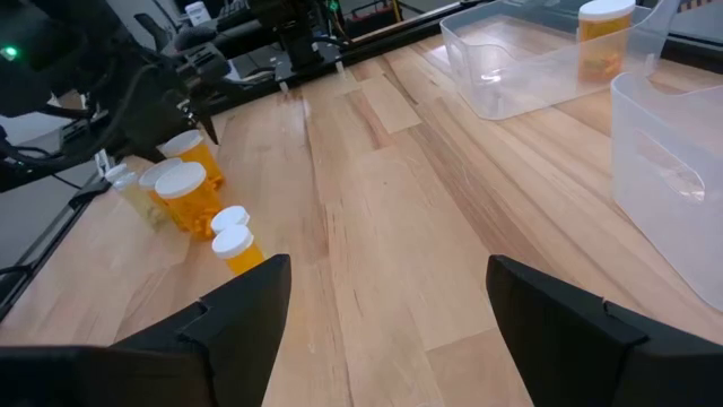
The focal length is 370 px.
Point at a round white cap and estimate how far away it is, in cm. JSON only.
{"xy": [154, 173], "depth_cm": 35.8}
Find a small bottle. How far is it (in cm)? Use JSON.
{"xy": [237, 250], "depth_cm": 24.0}
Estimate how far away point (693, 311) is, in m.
0.184
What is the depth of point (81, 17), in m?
0.300
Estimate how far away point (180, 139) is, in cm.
41.0
